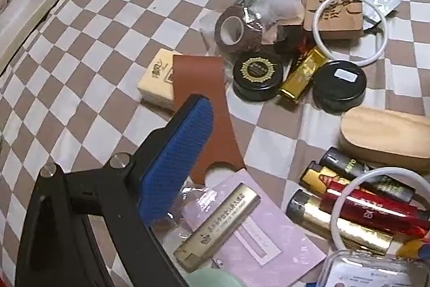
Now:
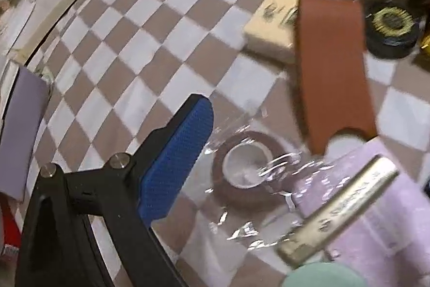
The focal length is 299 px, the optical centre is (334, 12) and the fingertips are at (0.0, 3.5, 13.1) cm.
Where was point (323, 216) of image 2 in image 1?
[203, 231]
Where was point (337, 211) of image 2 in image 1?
[212, 227]
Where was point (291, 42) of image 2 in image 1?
[172, 94]
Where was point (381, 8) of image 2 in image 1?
[248, 57]
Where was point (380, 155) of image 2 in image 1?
[242, 183]
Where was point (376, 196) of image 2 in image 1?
[244, 216]
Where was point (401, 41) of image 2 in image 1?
[264, 86]
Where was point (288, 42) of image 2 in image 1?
[171, 94]
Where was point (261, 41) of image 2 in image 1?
[151, 94]
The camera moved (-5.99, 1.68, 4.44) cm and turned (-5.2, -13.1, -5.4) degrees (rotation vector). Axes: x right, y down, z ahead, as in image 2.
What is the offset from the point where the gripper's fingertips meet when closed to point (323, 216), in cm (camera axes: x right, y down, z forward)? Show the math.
Same point in image 1: (203, 231)
Lens distortion: too large to triangulate
Estimated depth ≈ 13.6 cm
Right of the camera ≈ -0.6 cm
Down from the camera ≈ 11.2 cm
From the fingertips = (right, down, depth) - fingertips = (-0.6, 11.2, 13.6) - (0.0, 3.5, 13.1) = (-0.6, 7.7, 0.5) cm
Between the fingers? no
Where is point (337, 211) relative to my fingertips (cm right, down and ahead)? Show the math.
Same point in image 1: (212, 227)
Lens distortion: too large to triangulate
Estimated depth ≈ 13.8 cm
Right of the camera ≈ 0.2 cm
Down from the camera ≈ 11.0 cm
From the fingertips = (right, down, depth) - fingertips = (0.2, 11.0, 13.8) - (0.0, 3.5, 13.1) = (0.2, 7.5, 0.7) cm
Between the fingers? no
